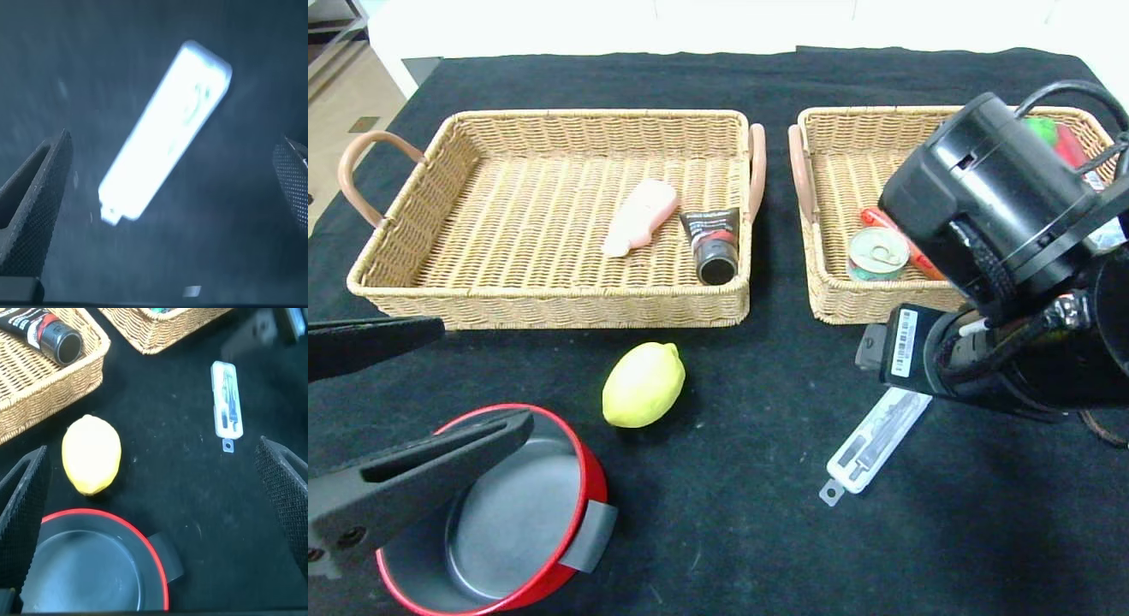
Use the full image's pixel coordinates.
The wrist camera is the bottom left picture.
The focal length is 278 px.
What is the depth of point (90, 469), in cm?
28.0
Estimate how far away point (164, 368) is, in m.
0.41
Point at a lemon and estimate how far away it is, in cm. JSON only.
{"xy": [91, 455], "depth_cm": 28.2}
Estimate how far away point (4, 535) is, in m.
0.07
